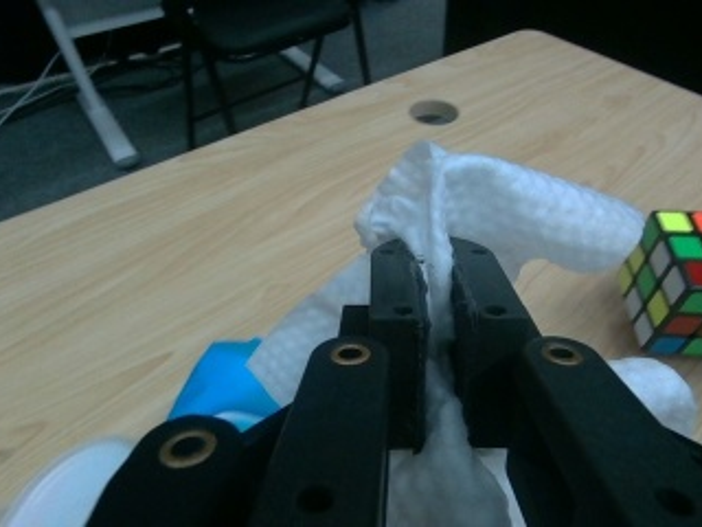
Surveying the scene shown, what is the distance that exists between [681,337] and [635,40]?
0.814 m

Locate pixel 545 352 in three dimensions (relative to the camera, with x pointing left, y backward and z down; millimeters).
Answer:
(-29, -69, 13)

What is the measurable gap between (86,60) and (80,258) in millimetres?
1773

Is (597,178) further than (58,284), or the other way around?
(597,178)

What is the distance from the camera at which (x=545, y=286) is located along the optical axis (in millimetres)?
315

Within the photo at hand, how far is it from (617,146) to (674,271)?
0.806 feet

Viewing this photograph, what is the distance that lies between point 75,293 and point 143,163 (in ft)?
4.081

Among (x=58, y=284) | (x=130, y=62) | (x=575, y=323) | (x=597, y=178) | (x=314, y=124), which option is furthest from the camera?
(x=130, y=62)

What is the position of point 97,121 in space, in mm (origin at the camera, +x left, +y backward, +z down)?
(796, -1546, -447)

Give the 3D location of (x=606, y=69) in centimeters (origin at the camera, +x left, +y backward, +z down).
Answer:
(-29.4, -52.4, -22.3)

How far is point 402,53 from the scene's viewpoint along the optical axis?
1834mm

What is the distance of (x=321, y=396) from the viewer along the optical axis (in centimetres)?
6.3

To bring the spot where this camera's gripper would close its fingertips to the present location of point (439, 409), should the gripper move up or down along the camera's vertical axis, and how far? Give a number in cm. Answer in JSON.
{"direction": "down", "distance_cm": 2.0}

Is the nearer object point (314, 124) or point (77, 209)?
point (77, 209)

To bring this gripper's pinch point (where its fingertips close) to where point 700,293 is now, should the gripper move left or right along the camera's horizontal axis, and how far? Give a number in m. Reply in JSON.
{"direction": "right", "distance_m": 0.147}

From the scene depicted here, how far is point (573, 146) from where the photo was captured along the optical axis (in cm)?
42.6

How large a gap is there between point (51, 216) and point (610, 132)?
19.50 inches

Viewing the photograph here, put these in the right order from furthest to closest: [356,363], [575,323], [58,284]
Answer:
[58,284] → [575,323] → [356,363]

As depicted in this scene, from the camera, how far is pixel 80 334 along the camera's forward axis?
30.8 centimetres

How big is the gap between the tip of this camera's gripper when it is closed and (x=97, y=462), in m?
0.160

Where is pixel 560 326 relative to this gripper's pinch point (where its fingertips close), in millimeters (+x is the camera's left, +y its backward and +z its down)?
(-115, -182, 33)

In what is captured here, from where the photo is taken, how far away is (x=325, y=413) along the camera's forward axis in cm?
6.0

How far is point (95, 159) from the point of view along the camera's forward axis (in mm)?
1478

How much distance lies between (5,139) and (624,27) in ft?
5.774

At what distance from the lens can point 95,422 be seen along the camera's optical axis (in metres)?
0.268

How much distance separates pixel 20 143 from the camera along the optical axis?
1550mm

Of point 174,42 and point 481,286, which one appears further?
point 174,42
